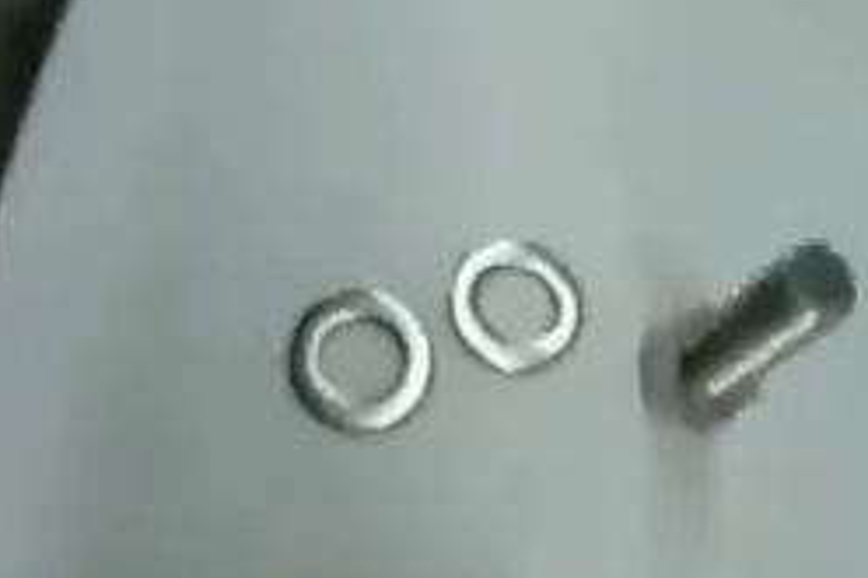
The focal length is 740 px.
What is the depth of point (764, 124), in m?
0.224
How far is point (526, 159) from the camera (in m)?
0.211
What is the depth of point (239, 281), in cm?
19.1
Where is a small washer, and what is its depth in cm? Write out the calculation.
Location: (505, 253)
Opposite edges: (465, 259), (559, 353)
Apparent size = √((559 - 465)² + (353 - 259)²) = 133 px
Real size ≈ 3.5 cm
Distance = focal length × real size / apparent size = 740 × 3.5 / 133 = 19.5 cm
